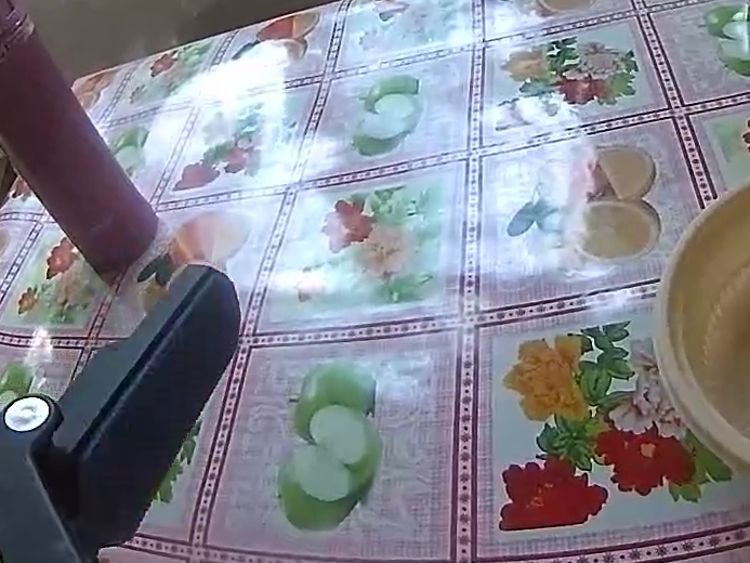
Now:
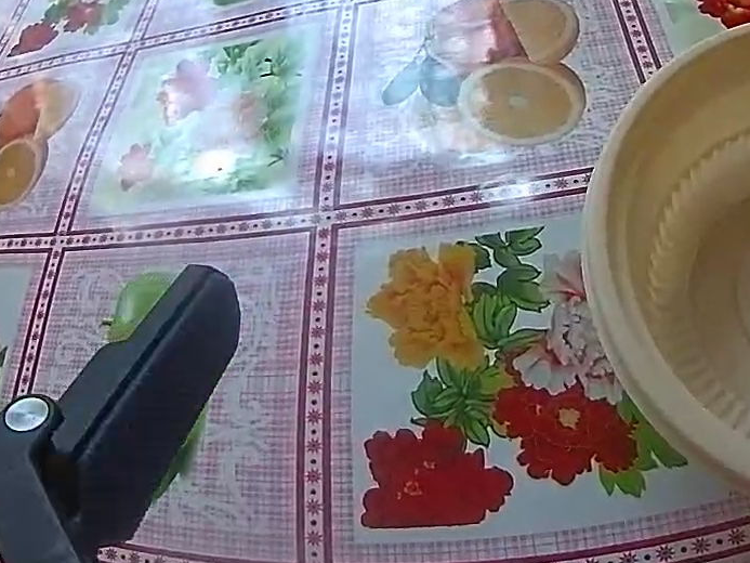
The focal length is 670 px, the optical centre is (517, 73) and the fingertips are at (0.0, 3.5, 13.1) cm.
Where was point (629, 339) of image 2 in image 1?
[686, 391]
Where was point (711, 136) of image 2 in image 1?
out of view
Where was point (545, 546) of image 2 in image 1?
[630, 537]
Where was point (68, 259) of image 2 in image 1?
[255, 354]
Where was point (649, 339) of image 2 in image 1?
[700, 390]
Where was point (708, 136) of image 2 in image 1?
[748, 249]
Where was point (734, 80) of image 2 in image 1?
out of view
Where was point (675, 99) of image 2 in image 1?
[723, 222]
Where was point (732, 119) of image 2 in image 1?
out of view
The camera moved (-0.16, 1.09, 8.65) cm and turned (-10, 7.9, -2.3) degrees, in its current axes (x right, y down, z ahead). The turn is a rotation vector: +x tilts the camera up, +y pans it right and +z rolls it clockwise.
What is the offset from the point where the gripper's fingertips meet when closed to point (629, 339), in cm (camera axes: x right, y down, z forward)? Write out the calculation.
In image 1: (686, 391)
Lens distortion: too large to triangulate
Depth by eye ≈ 14.2 cm
Right of the camera ≈ 2.5 cm
Down from the camera ≈ 6.0 cm
From the fingertips = (right, down, depth) - fingertips = (2.5, 6.0, 14.2) - (0.0, 3.5, 13.1) = (2.5, 2.5, 1.1) cm
Between the fingers? no
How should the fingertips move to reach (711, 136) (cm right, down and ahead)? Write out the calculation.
In image 1: out of view, so can't triangulate
Depth by eye ≈ 19.3 cm
Right of the camera ≈ 5.8 cm
Down from the camera ≈ 1.9 cm
From the fingertips = (right, down, depth) - fingertips = (5.8, 1.9, 19.3) - (0.0, 3.5, 13.1) = (5.8, -1.6, 6.2) cm
Between the fingers? no
